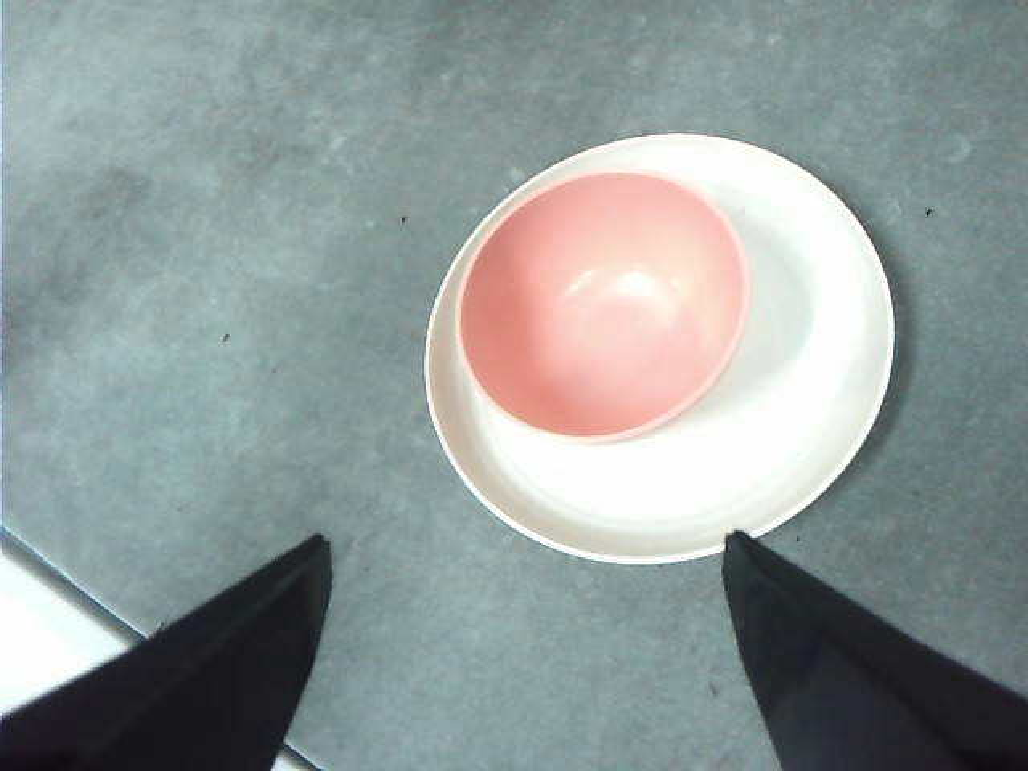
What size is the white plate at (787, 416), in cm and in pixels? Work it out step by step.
True span: about 20.3 cm
Edges: (426, 349), (892, 349)
Span in the image = 892 - 426 = 466 px
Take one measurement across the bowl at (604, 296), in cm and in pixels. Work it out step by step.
True span: about 11.8 cm
Edges: (458, 305), (746, 305)
Span in the image = 746 - 458 = 288 px
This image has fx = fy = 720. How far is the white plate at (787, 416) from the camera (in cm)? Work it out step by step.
Depth = focal length * true span / span in the image = 720 * 20.3 / 466 = 31.4 cm
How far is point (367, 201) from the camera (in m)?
0.42
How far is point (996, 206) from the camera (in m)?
0.32
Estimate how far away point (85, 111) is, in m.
0.54
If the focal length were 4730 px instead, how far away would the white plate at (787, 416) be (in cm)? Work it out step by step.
Depth = focal length * true span / span in the image = 4730 * 20.3 / 466 = 206.0 cm
